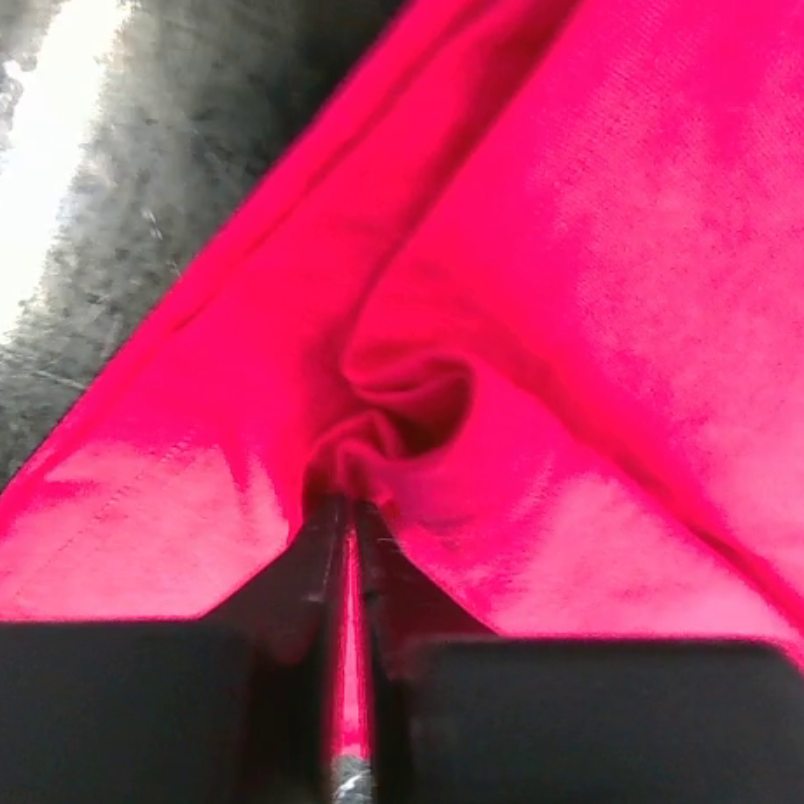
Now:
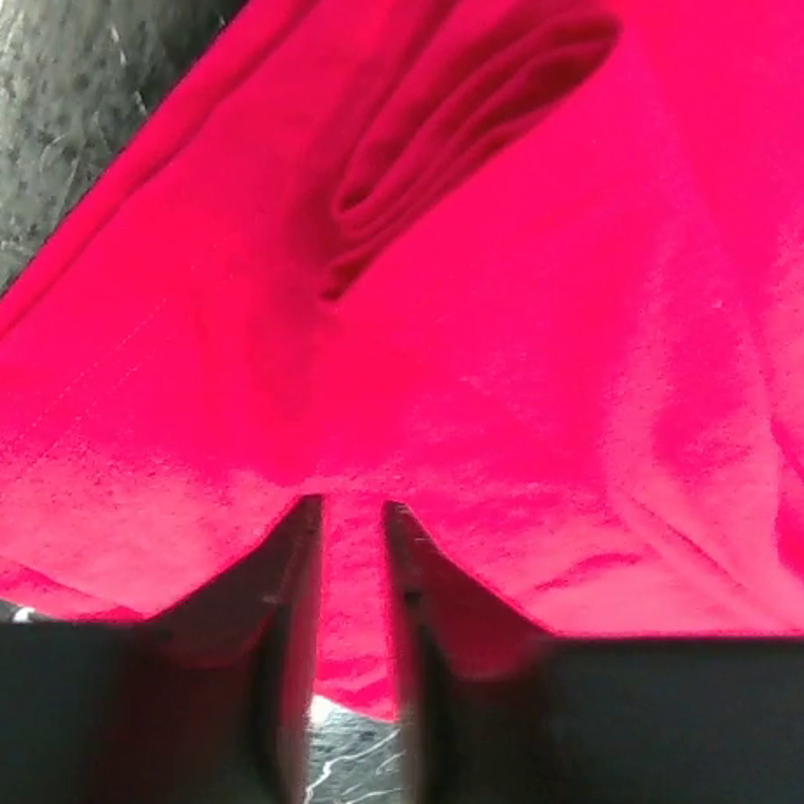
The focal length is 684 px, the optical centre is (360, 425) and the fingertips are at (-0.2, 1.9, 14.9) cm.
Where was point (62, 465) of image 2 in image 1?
[115, 557]
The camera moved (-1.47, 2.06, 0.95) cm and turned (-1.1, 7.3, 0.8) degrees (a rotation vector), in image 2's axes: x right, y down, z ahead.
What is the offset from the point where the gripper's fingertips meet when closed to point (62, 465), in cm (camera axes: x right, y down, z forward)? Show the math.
Same point in image 1: (115, 557)
Lens distortion: small
Corrected for the turn = (115, 557) rotated by (1.1, -7.3, -0.8) degrees = (14, 555)
Parallax in y = 555 − 465 = 90 px
Pixels from centre = 555 − 425 = 130 px
Depth = (focal length × move down − pixels from centre × move ahead) / parallax = (684 × 2.06 − 130 × 0.95) / 90 = (1409.04 − 123.5) / 90 = 1285.54 / 90 = 14.3 cm
Right of the camera = (x − centre x) × depth / focal length = (62 − 360) × 14.3 / 684 = -6.2 cm
Down from the camera = (y − centre y) × depth / focal length = (465 − 425) × 14.3 / 684 = 0.8 cm
From the fingertips = (right, down, depth) − fingertips = (-6.2, 0.8, 14.3) − (-0.2, 1.9, 14.9) = (-6.0, -1.1, -0.6) cm
Between the fingers? no
